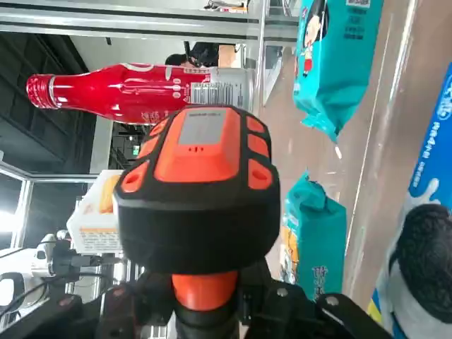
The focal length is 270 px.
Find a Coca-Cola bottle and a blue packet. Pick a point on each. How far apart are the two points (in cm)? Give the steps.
Coca-Cola bottle: at (129, 93), depth ≈ 22.4 cm
Blue packet: at (337, 31), depth ≈ 14.9 cm
Offset in the image plane ≈ 14.2 cm
Depth offset = 22.4 − 14.9 = 7.5 cm
Distance = √(offset in the image plane² + depth offset²) = √(14.2² + 7.5²) = 16.1 cm
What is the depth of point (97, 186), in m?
0.29
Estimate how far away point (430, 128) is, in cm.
12.9
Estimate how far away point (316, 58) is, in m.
0.16
